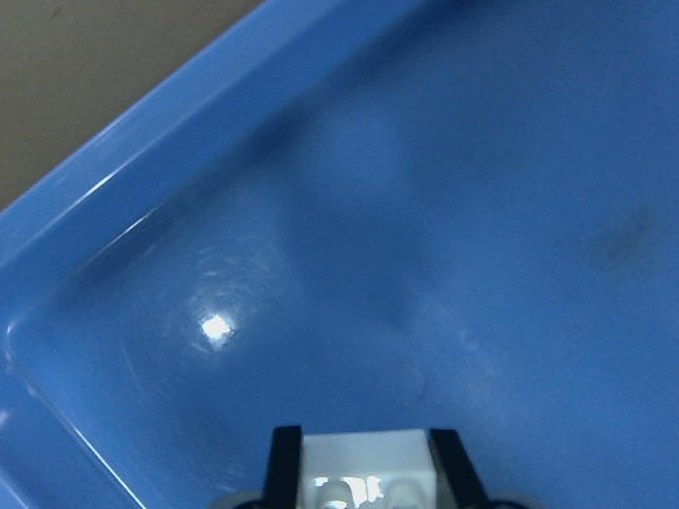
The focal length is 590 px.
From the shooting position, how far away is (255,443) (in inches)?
9.09

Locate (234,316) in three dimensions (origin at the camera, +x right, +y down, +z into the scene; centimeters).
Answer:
(-3.9, 2.3, 22.2)

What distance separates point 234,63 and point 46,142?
0.279ft

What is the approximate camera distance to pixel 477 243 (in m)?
0.215

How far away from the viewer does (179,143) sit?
18.8 centimetres

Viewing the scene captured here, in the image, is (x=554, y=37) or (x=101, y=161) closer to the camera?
(x=101, y=161)

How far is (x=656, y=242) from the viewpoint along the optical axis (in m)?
0.214

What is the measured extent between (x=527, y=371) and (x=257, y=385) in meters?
0.102

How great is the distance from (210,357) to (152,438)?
0.134ft

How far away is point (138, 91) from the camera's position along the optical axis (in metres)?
0.209

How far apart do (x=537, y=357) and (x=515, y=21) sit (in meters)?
0.120

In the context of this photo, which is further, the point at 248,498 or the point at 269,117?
the point at 269,117

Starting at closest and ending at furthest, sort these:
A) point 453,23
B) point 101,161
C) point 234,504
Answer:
point 234,504
point 101,161
point 453,23

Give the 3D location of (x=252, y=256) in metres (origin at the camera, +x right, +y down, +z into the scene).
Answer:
(-0.032, 0.001, 0.218)

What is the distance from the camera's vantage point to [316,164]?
0.693ft

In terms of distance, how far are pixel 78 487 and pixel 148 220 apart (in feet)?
0.339

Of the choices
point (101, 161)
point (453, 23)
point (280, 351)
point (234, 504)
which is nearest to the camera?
point (234, 504)

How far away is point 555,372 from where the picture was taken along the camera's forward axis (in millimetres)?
223

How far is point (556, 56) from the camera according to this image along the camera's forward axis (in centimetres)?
20.4

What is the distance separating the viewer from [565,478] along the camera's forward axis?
0.758ft

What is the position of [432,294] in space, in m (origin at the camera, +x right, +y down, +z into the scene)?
(0.034, 0.015, 0.219)

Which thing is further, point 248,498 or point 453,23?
point 453,23

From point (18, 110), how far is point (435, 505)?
19.0 centimetres
